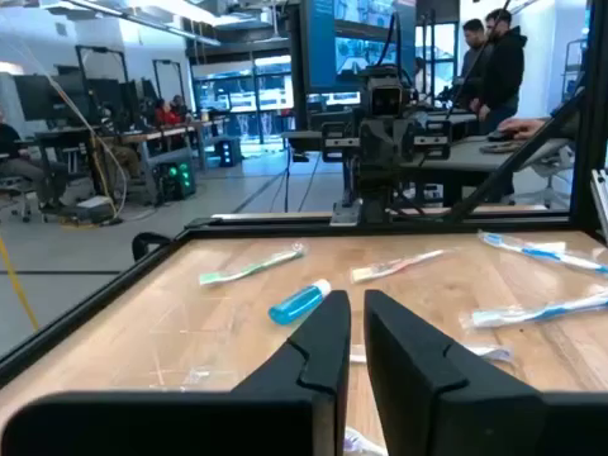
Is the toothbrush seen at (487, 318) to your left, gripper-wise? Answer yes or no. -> No.
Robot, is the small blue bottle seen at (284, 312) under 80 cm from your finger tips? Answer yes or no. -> Yes.
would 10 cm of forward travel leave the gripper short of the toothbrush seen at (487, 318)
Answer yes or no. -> Yes.
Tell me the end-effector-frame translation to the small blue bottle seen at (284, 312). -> Left: 4.7 cm; down: 19.4 cm; forward: 31.8 cm.
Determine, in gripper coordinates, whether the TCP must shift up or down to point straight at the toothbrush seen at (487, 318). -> Down.
